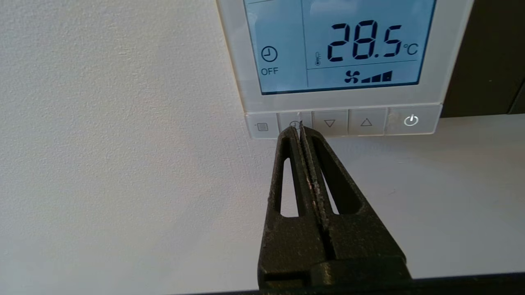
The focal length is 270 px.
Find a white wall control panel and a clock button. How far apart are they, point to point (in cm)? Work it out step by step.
White wall control panel: pixel (238, 61), depth ≈ 11.0 cm
Clock button: pixel (293, 121), depth ≈ 12.5 cm
Offset across the image ≈ 3.4 cm
Depth offset = 12.5 - 11.0 = 1.5 cm
Distance = sqrt(offset across the image^2 + depth offset^2) = sqrt(3.4^2 + 1.5^2) = 3.7 cm
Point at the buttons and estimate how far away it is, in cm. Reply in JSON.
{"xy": [365, 122], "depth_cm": 12.1}
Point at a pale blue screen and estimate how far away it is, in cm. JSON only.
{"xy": [287, 24], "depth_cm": 9.9}
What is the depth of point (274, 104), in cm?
12.0
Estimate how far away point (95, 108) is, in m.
0.155
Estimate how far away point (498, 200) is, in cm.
15.1
